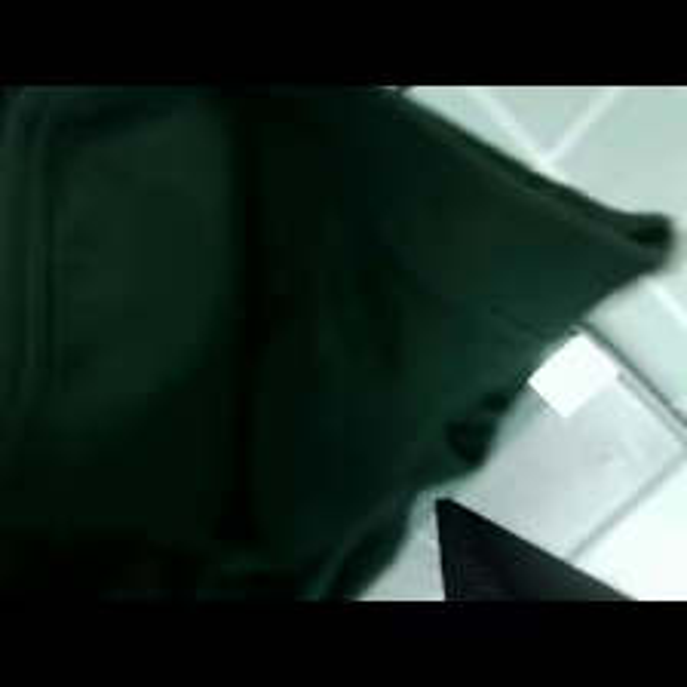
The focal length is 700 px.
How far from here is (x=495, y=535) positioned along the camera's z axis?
0.167 m

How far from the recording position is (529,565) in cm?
14.8

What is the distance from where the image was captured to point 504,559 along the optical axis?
15.2 cm

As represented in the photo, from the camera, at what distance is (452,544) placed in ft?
0.598

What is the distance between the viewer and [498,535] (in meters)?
0.167

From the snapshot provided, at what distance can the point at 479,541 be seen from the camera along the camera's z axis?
0.541ft

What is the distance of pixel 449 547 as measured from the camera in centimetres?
18.4

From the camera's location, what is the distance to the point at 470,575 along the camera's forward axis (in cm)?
17.0
